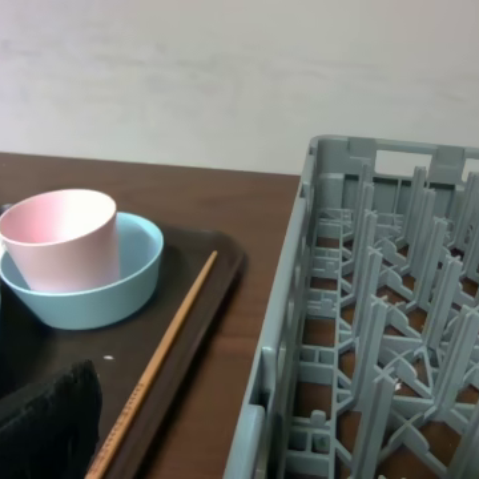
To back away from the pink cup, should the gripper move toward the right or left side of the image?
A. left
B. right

B

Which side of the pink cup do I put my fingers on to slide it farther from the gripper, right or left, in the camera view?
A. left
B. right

B

